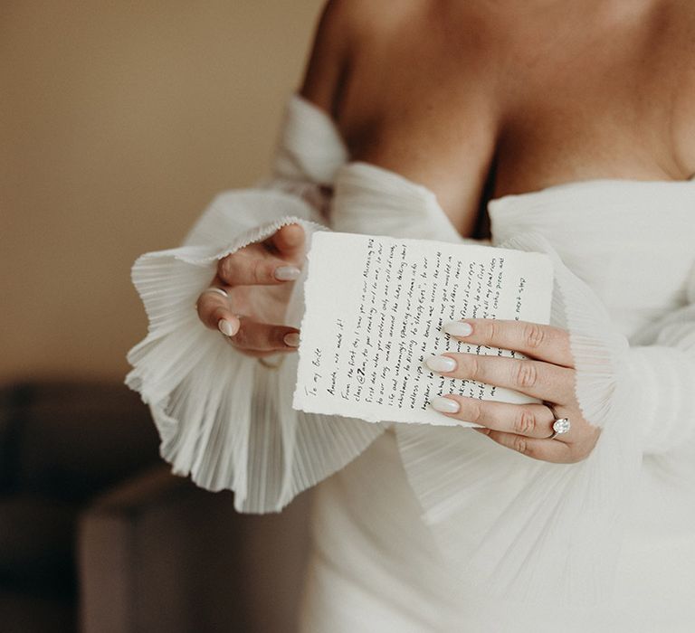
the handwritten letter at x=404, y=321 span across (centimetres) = 13
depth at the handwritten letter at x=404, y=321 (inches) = 31
